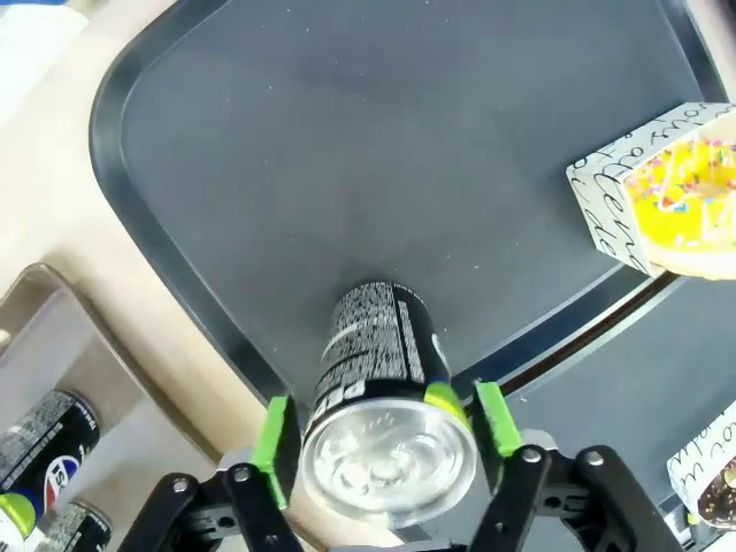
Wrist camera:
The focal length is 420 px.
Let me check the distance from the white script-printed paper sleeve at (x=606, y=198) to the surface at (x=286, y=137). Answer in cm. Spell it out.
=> fifteen centimetres
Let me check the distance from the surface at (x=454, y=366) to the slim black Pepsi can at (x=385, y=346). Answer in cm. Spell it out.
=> ten centimetres
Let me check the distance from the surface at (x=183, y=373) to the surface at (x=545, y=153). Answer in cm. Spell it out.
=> twenty-four centimetres
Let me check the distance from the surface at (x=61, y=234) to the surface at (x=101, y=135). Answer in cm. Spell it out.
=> seven centimetres
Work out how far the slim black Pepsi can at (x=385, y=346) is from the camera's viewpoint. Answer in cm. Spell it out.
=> fourteen centimetres
